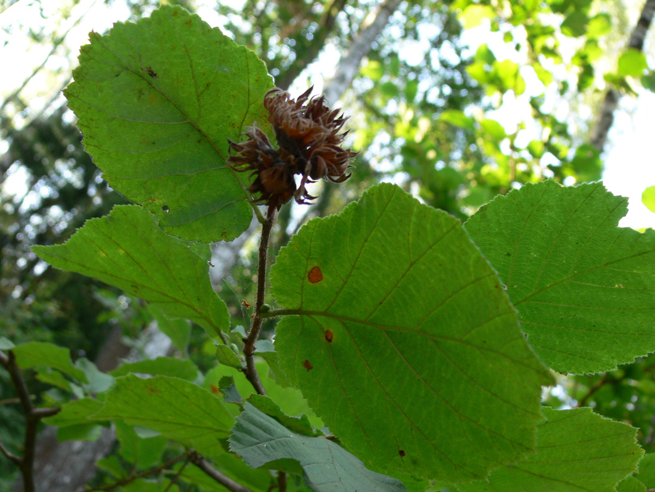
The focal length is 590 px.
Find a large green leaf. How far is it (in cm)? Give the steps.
Location: (407, 339)
Edges: (315, 221), (496, 465)
Size in the image = √((496 − 315)² + (465 − 221)²) = 304 px
Physical size ≈ 9.3 cm
Depth = focal length × physical size / size in the image = 590 × 9.3 / 304 = 18.0 cm
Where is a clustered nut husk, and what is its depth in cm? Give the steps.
Location: (294, 150)
Edges: (248, 187), (337, 112)
Size in the image = √((337 − 248)² + (187 − 112)²) = 116 px
Physical size ≈ 3.8 cm
Depth = focal length × physical size / size in the image = 590 × 3.8 / 116 = 19.3 cm
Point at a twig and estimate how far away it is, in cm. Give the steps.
Location: (257, 306)
Edges: (255, 389), (269, 205)
Size in the image = √((269 − 255)² + (389 − 205)²) = 185 px
Physical size ≈ 6.8 cm
Depth = focal length × physical size / size in the image = 590 × 6.8 / 185 = 21.7 cm
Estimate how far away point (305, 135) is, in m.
0.193
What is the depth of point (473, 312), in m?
0.164
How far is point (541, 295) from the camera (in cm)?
21.5
